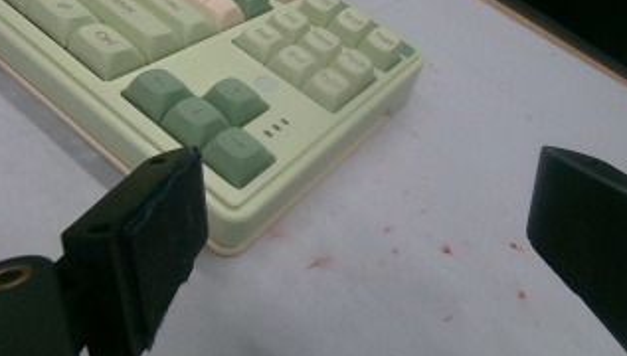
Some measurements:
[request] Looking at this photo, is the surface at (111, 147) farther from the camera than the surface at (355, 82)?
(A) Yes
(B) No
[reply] B
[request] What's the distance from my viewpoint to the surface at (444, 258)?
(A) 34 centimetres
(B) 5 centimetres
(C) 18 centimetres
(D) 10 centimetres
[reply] C
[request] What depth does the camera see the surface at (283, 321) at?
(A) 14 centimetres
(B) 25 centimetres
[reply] A
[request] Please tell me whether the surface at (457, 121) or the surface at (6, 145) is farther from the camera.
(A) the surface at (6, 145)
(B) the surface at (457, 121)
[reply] B
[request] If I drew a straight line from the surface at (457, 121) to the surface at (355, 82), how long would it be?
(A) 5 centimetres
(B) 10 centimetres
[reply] B
